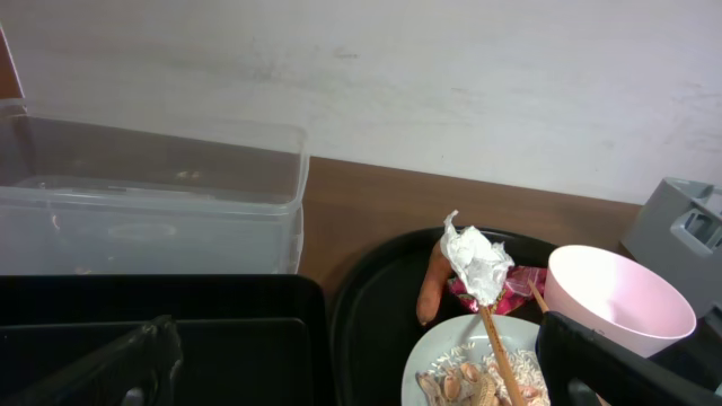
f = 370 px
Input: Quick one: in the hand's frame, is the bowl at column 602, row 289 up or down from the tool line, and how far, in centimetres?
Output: Down: 17.7 centimetres
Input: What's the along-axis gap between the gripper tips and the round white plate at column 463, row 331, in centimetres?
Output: 15.8 centimetres
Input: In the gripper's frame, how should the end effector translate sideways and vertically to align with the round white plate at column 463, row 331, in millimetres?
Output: Right: 85 millimetres and down: 159 millimetres
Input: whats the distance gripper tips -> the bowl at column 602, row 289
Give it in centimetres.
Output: 38.8 centimetres
